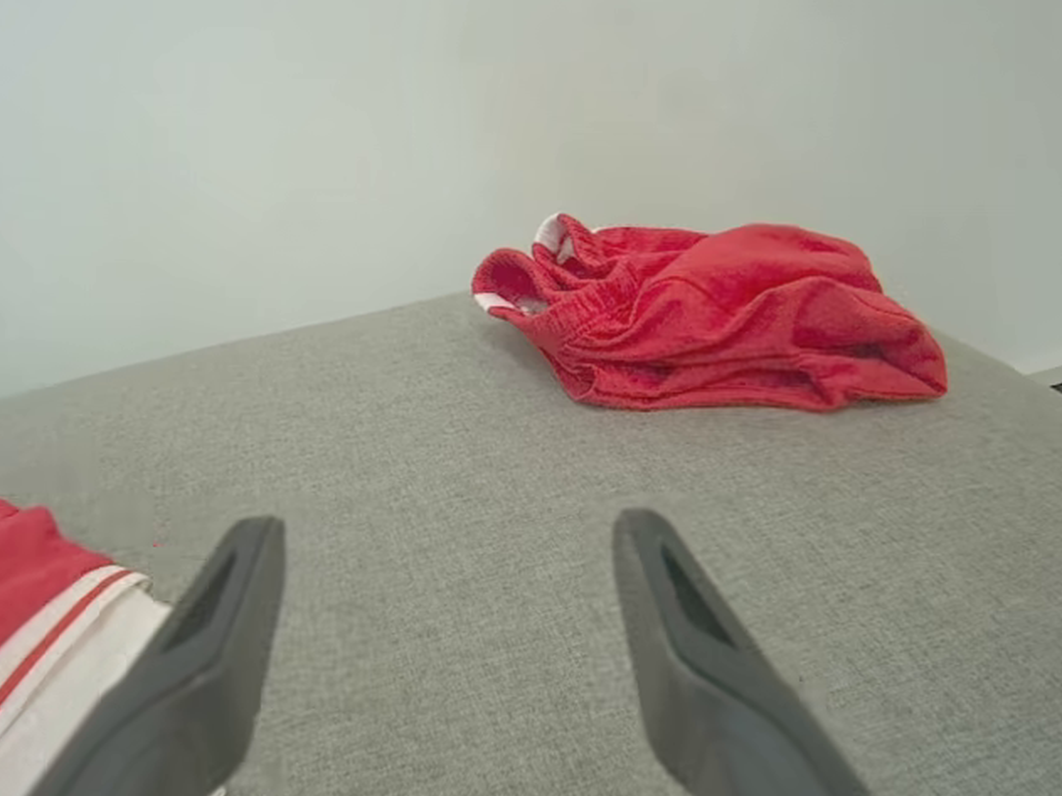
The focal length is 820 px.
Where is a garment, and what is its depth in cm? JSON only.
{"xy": [741, 315], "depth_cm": 31.2}
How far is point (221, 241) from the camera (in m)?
0.589
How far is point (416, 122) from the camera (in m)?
0.581
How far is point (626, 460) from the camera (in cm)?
30.5
